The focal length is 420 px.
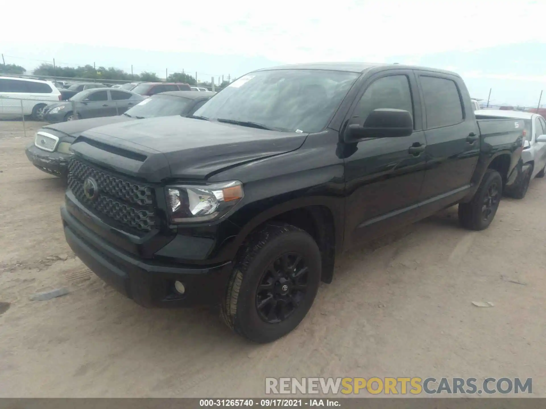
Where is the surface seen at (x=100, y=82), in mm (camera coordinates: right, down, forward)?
(-12796, -9026, 31047)

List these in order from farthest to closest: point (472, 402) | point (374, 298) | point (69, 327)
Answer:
point (374, 298) → point (69, 327) → point (472, 402)

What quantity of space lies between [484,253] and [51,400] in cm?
452

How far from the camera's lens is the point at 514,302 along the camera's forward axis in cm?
378

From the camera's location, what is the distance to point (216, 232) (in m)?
2.44

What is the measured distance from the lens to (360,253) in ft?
15.4

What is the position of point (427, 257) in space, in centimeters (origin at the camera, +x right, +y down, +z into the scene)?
(174, 59, 471)

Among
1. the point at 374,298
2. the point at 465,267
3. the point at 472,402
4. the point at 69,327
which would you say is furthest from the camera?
the point at 465,267

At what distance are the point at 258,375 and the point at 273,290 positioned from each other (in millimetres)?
550

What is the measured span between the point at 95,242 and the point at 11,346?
0.93 metres

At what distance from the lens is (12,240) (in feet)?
14.7

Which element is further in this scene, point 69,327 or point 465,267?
point 465,267

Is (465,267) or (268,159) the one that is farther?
(465,267)

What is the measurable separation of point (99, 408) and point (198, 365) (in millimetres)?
639

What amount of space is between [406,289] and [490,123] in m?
2.52

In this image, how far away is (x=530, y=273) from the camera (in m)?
4.41

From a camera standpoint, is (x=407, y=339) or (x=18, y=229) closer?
(x=407, y=339)

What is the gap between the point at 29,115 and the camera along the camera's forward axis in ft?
55.4

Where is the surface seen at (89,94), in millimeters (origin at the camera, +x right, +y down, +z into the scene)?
(-6326, -3801, 14422)

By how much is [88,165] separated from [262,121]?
1.37 metres

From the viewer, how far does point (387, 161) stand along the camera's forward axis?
11.5ft

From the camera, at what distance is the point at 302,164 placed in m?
2.86

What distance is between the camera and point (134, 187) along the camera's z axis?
2.52 meters
